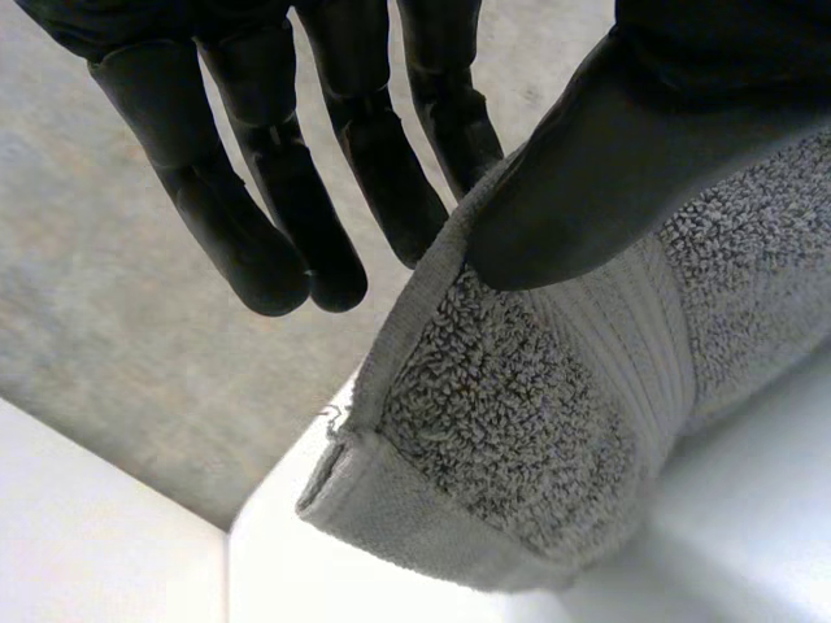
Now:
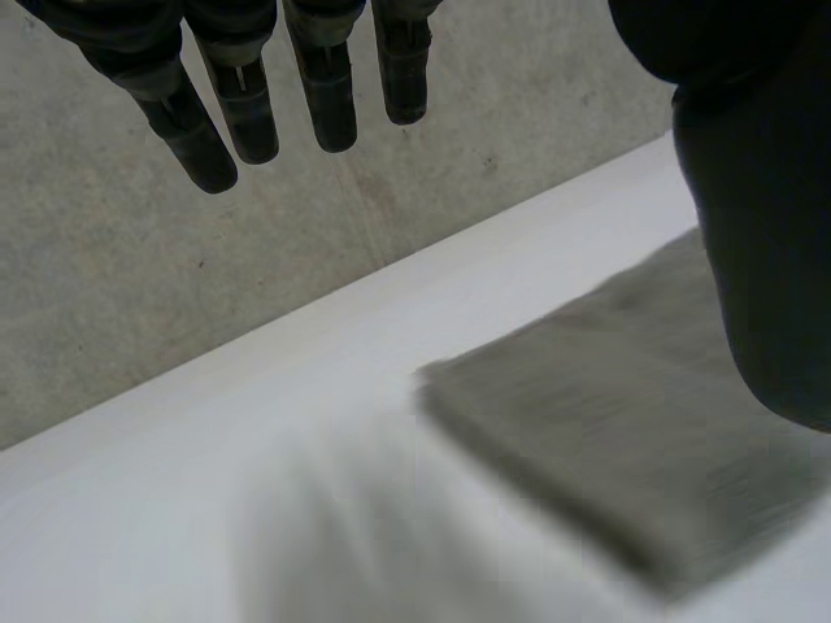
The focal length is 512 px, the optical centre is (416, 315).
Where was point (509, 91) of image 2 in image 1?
[523, 20]
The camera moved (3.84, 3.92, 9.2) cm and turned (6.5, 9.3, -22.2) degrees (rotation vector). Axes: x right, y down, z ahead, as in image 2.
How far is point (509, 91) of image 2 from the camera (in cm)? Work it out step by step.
In image 1: (523, 20)
Lens distortion: small
Without the rotation = (523, 20) rotated by (-6.5, -9.3, 22.2) degrees = (521, 141)
Parallax in y = 141 - 91 = 50 px
Pixels from centre = 141 - 315 = -174 px
Depth = (focal length · move down - pixels from centre · move ahead) / parallax = (512 · 3.92 - (-174) · 9.2) / 50 = (2007.04 - (-1600.8)) / 50 = 3607.84 / 50 = 72.2 cm
